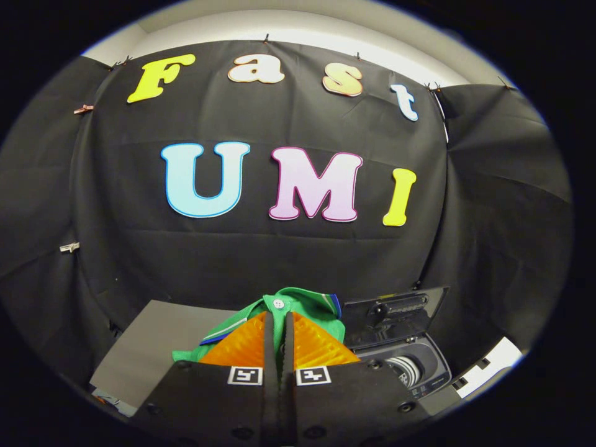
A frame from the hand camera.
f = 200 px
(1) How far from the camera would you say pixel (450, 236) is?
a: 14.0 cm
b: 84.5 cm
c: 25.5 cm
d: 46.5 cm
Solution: b
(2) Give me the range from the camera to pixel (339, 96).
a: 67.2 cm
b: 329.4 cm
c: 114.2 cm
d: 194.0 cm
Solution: a
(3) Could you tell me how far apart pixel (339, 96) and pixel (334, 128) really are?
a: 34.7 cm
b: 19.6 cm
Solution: b
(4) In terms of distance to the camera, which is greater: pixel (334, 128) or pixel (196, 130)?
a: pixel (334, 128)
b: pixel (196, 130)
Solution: a
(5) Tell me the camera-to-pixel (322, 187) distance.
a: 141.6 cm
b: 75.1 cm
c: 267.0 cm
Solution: b
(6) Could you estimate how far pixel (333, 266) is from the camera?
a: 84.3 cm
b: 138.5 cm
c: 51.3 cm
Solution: a
